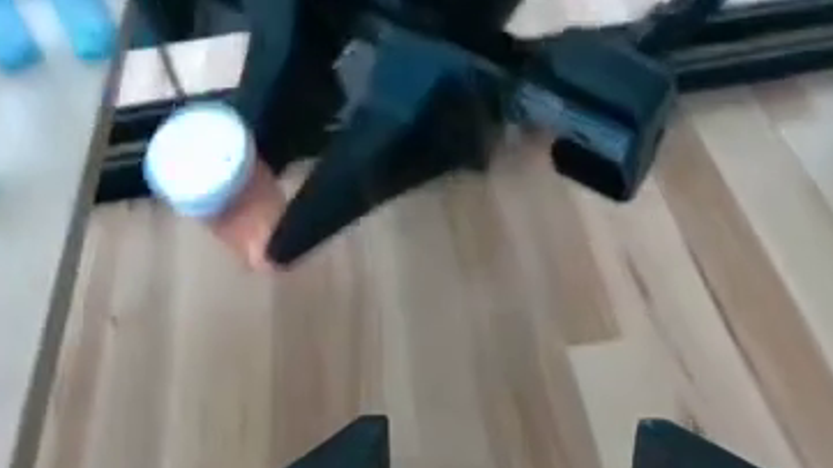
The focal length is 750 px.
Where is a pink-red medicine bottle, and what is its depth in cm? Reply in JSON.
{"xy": [208, 176], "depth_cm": 21.6}
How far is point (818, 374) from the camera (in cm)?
38.8
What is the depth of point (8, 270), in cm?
27.8
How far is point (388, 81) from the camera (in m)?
0.237
